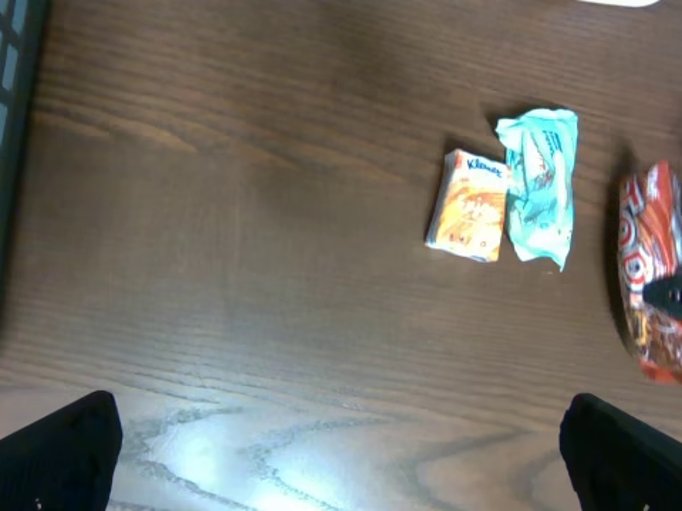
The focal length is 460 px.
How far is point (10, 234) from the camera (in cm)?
31.9
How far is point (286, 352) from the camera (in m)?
0.34
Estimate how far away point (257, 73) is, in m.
0.35
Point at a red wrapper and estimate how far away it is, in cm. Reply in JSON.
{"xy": [667, 341], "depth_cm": 34.9}
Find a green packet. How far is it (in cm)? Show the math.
Position in the image: (537, 135)
Endpoints: (537, 110), (537, 257)
Size in the image = 257 - 110 = 147 px
Actual size ≈ 11.0 cm
Depth = focal length × actual size / size in the image = 460 × 11.0 / 147 = 34.4 cm
